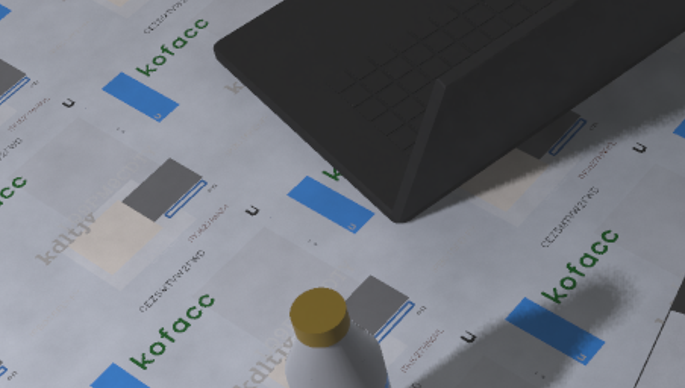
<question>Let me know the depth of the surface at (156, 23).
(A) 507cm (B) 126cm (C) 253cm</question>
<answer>(B)</answer>
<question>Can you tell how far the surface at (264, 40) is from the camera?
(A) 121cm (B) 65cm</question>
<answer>(A)</answer>
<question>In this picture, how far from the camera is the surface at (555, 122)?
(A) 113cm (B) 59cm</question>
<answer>(A)</answer>
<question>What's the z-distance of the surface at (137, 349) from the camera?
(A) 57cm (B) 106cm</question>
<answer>(B)</answer>
